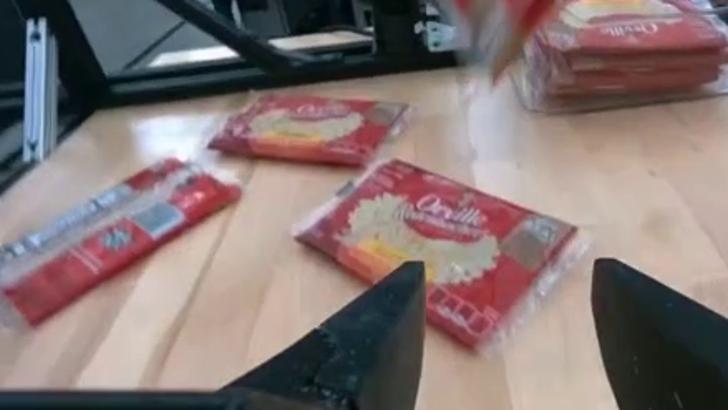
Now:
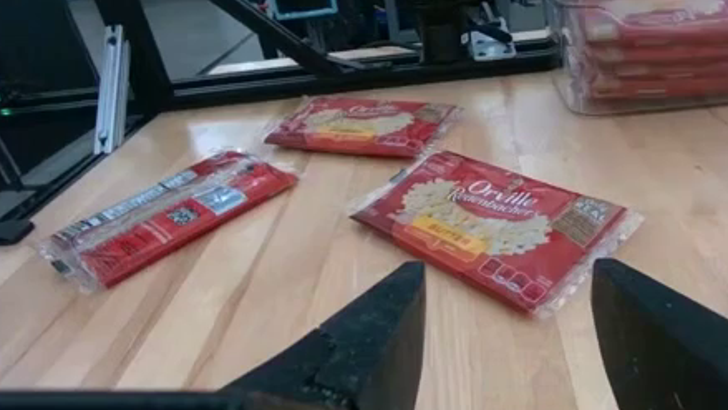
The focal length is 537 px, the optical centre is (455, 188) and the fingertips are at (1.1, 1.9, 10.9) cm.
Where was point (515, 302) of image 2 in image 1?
[460, 337]
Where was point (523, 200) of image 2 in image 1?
[472, 217]
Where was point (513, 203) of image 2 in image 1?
[462, 221]
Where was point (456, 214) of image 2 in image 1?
[404, 236]
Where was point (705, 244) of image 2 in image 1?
[654, 265]
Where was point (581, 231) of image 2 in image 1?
[530, 254]
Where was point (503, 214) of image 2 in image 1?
[451, 235]
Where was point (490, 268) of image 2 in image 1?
[435, 298]
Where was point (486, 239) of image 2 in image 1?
[433, 265]
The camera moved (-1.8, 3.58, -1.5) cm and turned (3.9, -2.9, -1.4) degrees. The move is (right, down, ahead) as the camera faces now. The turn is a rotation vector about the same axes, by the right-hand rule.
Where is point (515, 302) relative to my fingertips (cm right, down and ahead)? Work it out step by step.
Match in image 1: (460, 337)
Lens distortion: small
With the camera's turn undone = (460, 337) rotated by (-3.9, 2.9, 1.4) degrees = (483, 378)
Disparity in y = 378 - 302 = 76 px
Pixels from centre = 378 - 188 = 190 px
Depth = (focal length * move down - pixels from centre * move ahead) / disparity = (537 * 3.58 - 190 * (-1.5)) / 76 = (1922.46 - (-285)) / 76 = 2207.46 / 76 = 29.0 cm
Right of the camera = (x - centre x) * depth / focal length = (515 - 455) * 29.0 / 537 = 3.2 cm
Down from the camera = (y - centre y) * depth / focal length = (302 - 188) * 29.0 / 537 = 6.2 cm
From the fingertips = (right, down, depth) - fingertips = (3.2, 6.2, 29.0) - (1.1, 1.9, 10.9) = (2.1, 4.3, 18.1) cm
Is that point where the fingertips would close? no
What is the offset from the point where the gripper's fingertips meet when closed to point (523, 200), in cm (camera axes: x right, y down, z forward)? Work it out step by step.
Match in image 1: (472, 217)
Lens distortion: small
With the camera's turn undone = (472, 217) rotated by (-3.9, 2.9, 1.4) degrees = (498, 255)
Disparity in y = 255 - 200 = 55 px
Pixels from centre = 255 - 188 = 67 px
Depth = (focal length * move down - pixels from centre * move ahead) / disparity = (537 * 3.58 - 67 * (-1.5)) / 55 = (1922.46 - (-100.5)) / 55 = 2022.96 / 55 = 36.8 cm
Right of the camera = (x - centre x) * depth / focal length = (523 - 455) * 36.8 / 537 = 4.7 cm
Down from the camera = (y - centre y) * depth / focal length = (200 - 188) * 36.8 / 537 = 0.8 cm
From the fingertips = (right, down, depth) - fingertips = (4.7, 0.8, 36.8) - (1.1, 1.9, 10.9) = (3.6, -1.1, 25.9) cm
Is that point where the fingertips would close? no
